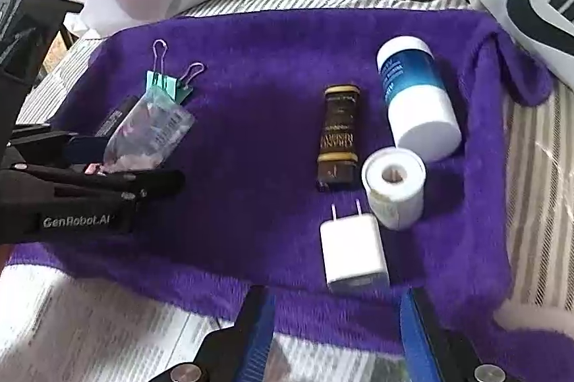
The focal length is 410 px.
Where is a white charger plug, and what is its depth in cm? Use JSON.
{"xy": [354, 253], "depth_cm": 17.3}
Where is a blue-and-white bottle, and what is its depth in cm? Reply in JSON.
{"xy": [418, 96], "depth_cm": 20.4}
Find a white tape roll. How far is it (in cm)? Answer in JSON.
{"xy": [393, 184], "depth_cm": 19.5}
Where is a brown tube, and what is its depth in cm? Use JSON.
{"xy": [339, 135], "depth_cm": 23.1}
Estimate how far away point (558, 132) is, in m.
0.225
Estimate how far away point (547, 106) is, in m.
0.238
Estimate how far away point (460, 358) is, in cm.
8.4
